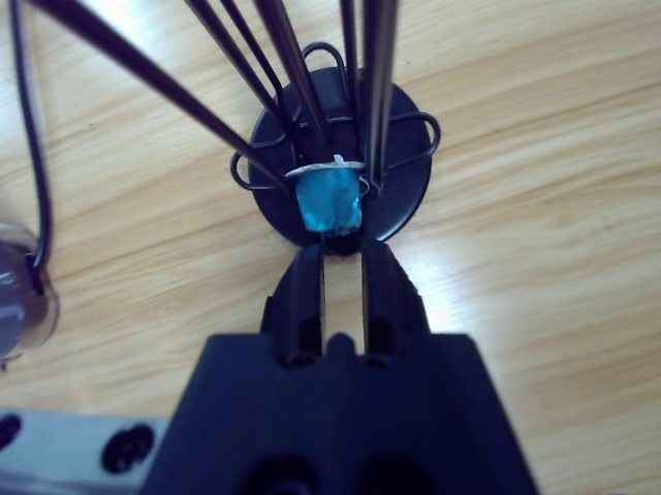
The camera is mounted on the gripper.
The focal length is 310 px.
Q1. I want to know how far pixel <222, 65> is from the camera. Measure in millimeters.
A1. about 194 mm

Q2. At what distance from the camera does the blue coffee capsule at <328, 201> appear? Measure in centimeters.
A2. about 12.4 cm

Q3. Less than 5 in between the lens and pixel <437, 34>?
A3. no

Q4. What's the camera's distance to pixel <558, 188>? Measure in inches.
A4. about 7.1 in

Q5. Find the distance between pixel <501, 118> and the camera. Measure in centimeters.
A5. about 18.0 cm

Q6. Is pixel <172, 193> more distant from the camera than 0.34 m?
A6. no

